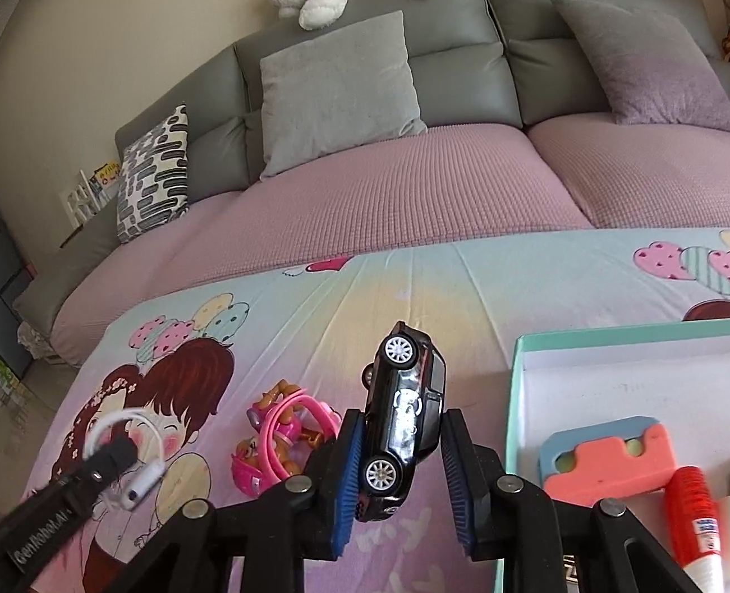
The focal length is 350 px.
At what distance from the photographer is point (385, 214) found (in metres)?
0.43

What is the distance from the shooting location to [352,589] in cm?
13.1

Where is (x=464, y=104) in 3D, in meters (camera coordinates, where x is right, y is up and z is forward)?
(0.227, 0.475, 0.722)

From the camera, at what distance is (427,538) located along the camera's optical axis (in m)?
0.14

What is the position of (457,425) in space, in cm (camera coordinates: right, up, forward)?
(2.8, -4.0, 9.9)

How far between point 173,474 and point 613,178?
59.4 cm

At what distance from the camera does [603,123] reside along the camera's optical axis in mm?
518

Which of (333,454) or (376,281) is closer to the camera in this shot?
(333,454)

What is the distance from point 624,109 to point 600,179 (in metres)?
0.32

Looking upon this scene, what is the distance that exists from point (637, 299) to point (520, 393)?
0.12 metres

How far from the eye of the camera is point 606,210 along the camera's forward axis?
0.34m

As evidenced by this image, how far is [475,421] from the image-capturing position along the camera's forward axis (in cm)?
18.2

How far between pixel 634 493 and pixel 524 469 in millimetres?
61

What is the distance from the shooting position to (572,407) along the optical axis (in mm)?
161

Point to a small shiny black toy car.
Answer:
(405, 421)

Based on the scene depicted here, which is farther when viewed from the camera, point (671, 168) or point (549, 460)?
point (671, 168)

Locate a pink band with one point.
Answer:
[281, 446]

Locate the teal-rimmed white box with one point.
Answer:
[515,411]

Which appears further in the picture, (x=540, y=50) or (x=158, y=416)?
(x=540, y=50)

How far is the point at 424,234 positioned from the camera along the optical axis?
38.0 cm
